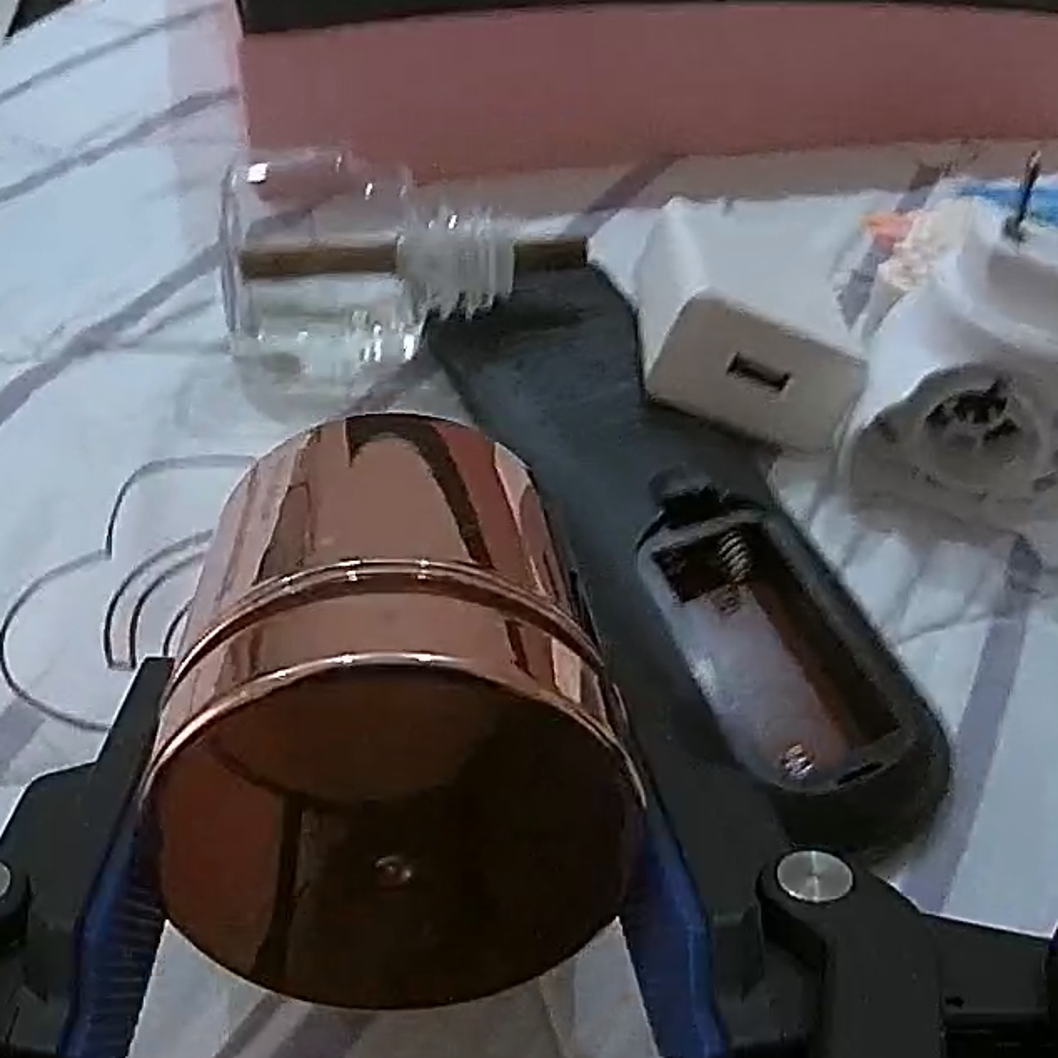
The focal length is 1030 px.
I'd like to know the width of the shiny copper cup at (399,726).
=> 3.8 cm
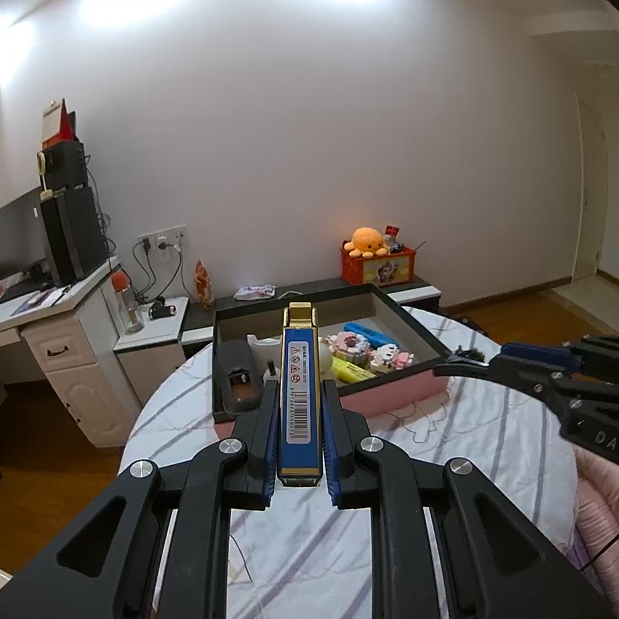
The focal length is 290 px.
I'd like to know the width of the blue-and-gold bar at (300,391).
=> 1.5 cm
